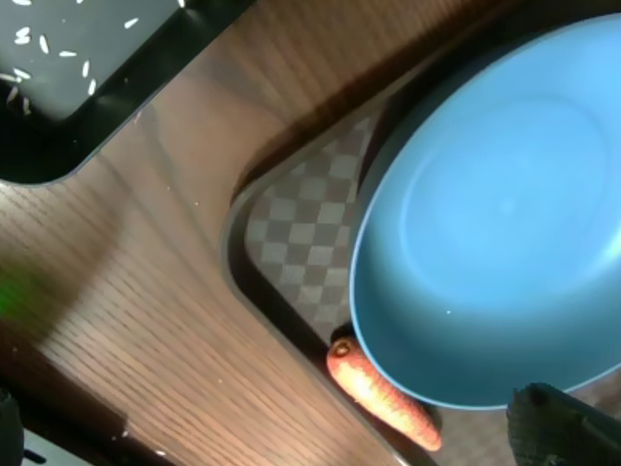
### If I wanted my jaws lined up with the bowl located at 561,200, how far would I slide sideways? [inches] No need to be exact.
6 inches to the right

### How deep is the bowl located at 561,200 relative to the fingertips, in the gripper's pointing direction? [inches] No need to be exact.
7 inches

